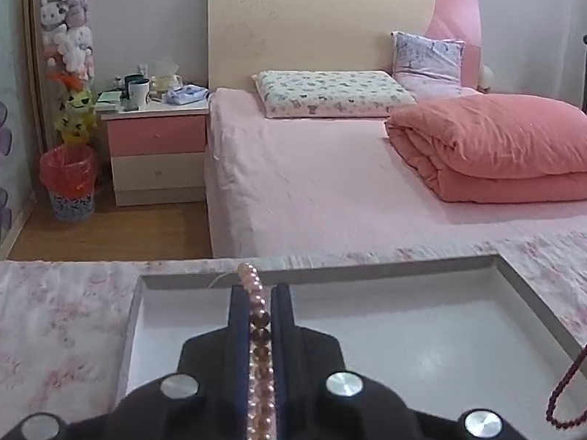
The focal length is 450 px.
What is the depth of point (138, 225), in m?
1.89
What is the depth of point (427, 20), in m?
2.14
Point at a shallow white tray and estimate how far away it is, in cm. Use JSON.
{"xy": [454, 333], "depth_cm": 33.0}
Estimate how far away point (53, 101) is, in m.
2.00
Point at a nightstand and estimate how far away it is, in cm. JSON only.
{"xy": [157, 145], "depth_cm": 192.2}
